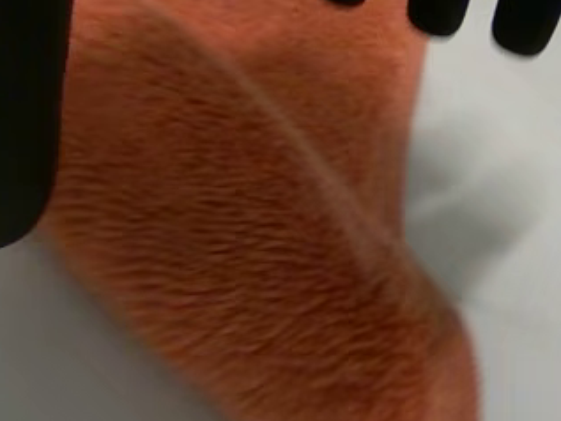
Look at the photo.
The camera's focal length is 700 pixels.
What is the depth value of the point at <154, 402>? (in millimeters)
174

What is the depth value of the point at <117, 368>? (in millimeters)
176

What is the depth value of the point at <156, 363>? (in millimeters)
181

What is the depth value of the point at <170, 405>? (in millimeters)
175

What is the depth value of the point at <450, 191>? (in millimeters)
258

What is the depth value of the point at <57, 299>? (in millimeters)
182

